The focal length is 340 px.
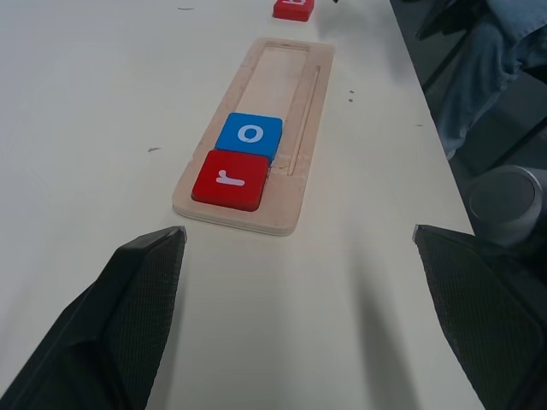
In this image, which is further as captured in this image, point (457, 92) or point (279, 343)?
point (457, 92)

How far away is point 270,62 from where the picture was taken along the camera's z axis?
24.6cm

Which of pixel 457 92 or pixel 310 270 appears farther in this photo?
pixel 457 92

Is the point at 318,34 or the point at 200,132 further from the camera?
the point at 318,34

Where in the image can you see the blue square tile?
(249, 135)

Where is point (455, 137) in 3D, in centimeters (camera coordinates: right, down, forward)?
(55.6, -21.5, 103.1)

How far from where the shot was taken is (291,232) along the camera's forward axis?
15.8 centimetres

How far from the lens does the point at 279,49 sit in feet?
0.848

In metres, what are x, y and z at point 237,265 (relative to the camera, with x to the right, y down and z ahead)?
(-0.016, 0.026, 0.150)

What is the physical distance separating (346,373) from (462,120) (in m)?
1.054

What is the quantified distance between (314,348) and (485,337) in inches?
2.77

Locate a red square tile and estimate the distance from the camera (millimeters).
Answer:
(230,179), 161 millimeters

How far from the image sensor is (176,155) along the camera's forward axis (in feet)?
0.629

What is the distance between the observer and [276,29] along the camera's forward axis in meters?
0.289

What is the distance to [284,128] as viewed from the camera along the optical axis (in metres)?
0.197

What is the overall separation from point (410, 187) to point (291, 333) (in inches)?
4.02

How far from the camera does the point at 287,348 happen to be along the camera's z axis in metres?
0.129

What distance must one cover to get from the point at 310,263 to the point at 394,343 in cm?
4.6

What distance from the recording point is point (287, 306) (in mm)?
139
